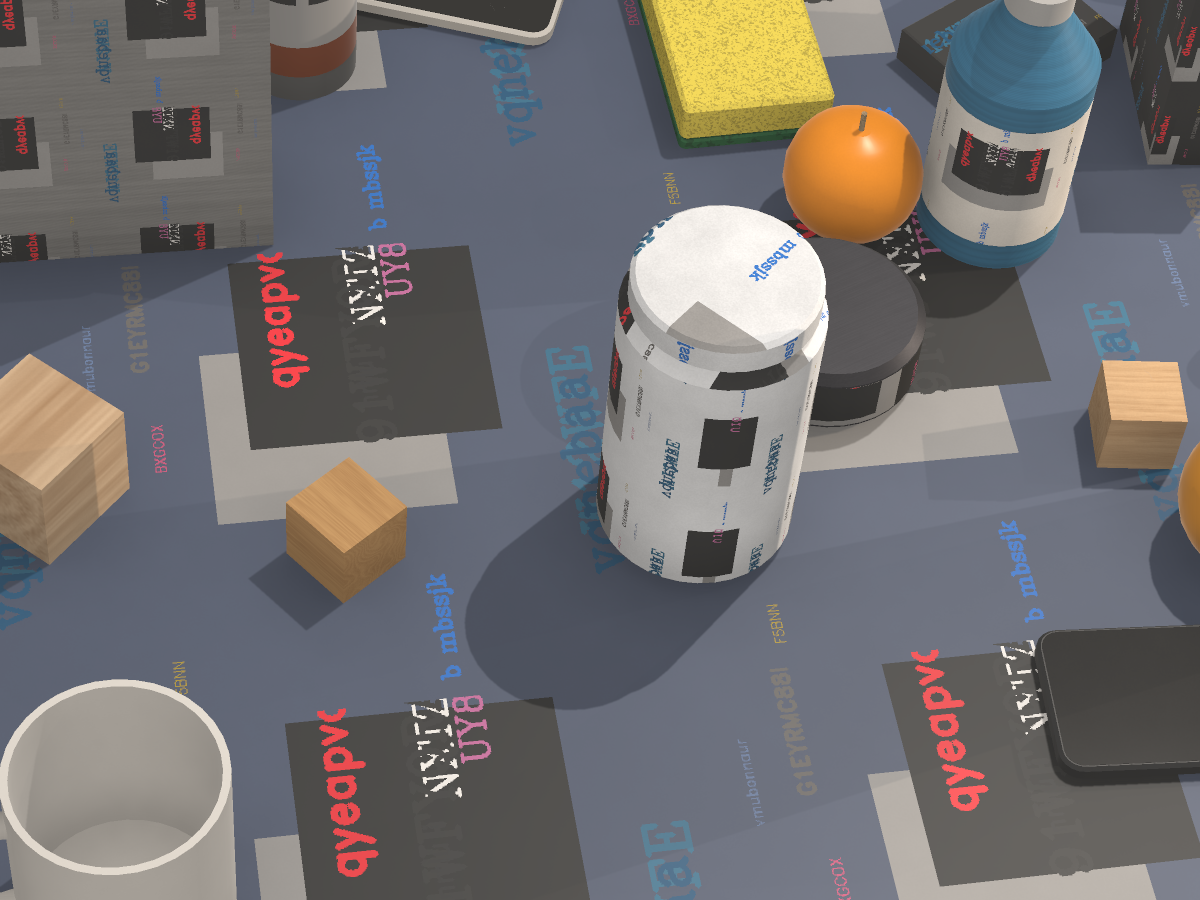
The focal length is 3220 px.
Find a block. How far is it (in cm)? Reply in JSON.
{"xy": [346, 529], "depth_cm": 129.2}
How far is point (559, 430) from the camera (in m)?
1.375
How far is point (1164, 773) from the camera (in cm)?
128.5
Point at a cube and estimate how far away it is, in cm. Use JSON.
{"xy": [56, 458], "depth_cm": 128.5}
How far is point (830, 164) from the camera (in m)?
1.412
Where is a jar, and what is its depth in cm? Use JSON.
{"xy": [710, 392], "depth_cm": 122.6}
